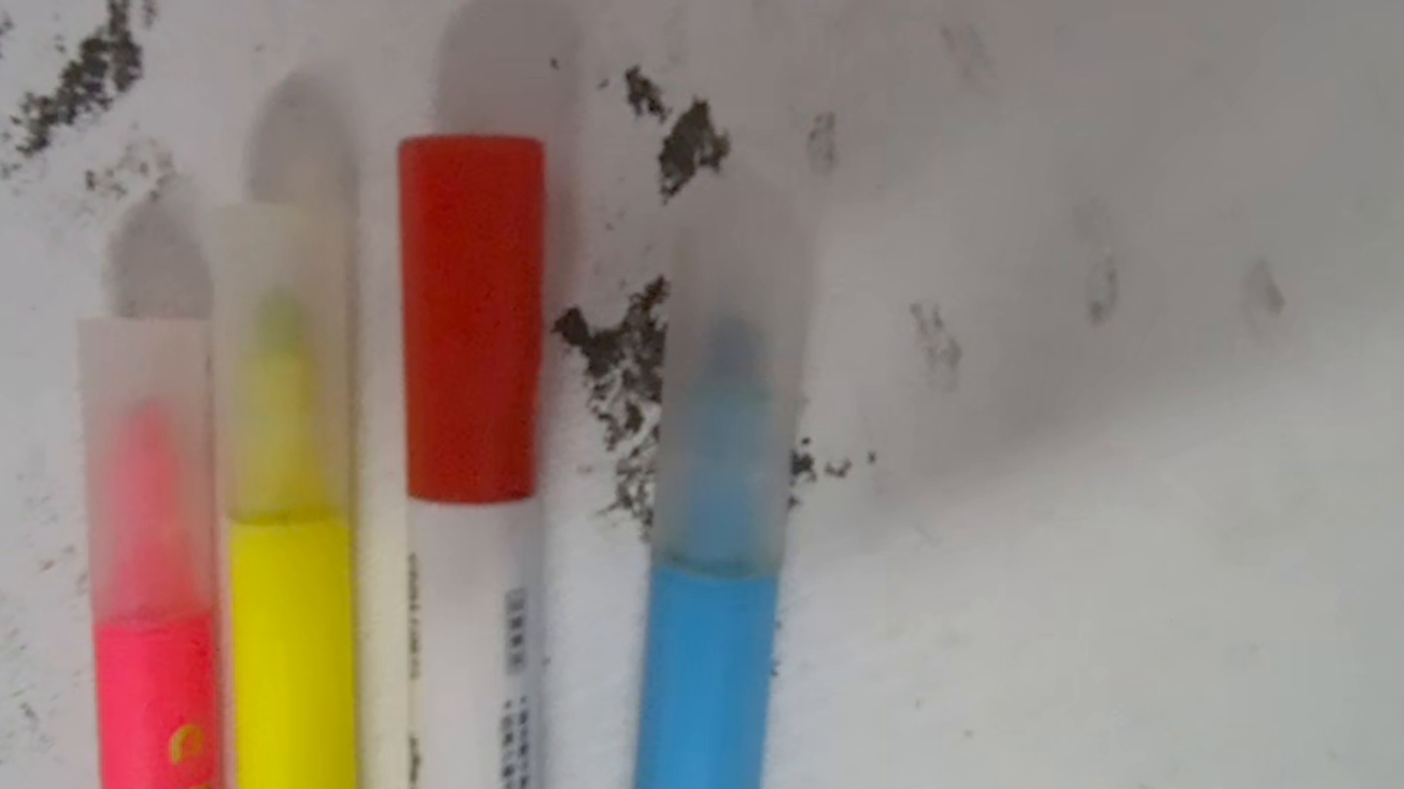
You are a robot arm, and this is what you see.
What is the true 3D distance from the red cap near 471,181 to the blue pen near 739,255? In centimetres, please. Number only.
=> 3.2
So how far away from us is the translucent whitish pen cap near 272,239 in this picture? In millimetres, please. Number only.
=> 142
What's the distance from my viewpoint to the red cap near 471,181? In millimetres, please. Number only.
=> 128
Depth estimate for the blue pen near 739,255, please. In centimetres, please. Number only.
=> 13.8
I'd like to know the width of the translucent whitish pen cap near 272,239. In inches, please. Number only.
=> 0.6
